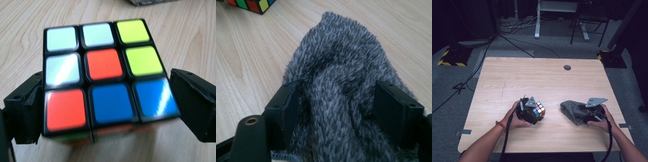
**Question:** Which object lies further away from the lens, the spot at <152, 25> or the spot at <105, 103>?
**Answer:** The spot at <152, 25>

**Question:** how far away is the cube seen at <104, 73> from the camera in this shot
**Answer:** 71 mm

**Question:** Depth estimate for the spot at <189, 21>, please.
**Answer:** 171 mm

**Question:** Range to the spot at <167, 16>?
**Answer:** 173 mm

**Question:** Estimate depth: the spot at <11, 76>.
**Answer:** 123 mm

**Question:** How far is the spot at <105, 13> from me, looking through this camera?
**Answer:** 168 mm

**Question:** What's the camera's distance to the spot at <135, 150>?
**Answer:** 103 mm

